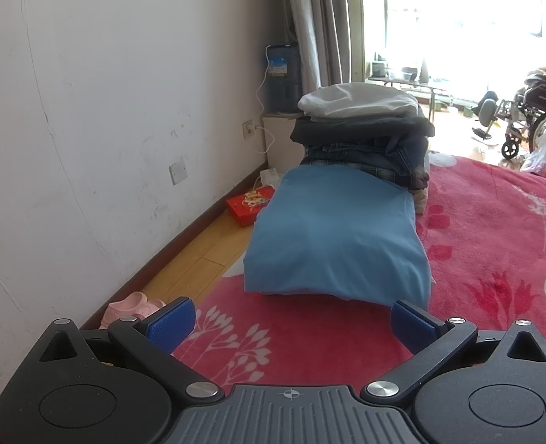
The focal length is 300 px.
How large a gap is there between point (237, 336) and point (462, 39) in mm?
3204

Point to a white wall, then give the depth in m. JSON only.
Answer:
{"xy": [87, 123], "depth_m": 0.719}

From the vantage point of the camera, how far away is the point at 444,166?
1.913 ft

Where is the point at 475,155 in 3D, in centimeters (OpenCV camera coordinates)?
(144.0, -49.0, 180.6)

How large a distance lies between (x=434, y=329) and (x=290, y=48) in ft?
4.646

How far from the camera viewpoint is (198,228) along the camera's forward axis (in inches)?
49.51

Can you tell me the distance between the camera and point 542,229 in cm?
38.5

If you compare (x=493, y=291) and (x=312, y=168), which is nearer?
(x=493, y=291)

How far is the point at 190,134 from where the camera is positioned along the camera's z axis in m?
1.096

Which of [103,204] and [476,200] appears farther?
[103,204]

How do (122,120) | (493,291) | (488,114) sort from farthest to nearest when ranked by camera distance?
(488,114) > (122,120) > (493,291)

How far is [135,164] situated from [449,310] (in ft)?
3.070

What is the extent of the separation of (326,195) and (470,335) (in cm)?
32.1

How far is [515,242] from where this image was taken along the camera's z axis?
373 mm

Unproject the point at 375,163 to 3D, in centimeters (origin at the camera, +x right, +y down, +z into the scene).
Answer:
(15.5, -9.1, 44.3)

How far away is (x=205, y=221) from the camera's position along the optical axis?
1287mm

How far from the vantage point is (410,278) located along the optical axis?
10.94 inches

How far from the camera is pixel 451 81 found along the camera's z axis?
1747mm

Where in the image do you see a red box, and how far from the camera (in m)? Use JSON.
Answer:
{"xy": [246, 210], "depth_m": 1.297}

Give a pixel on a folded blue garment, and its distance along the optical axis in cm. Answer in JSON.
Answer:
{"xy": [338, 238], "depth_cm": 30.9}
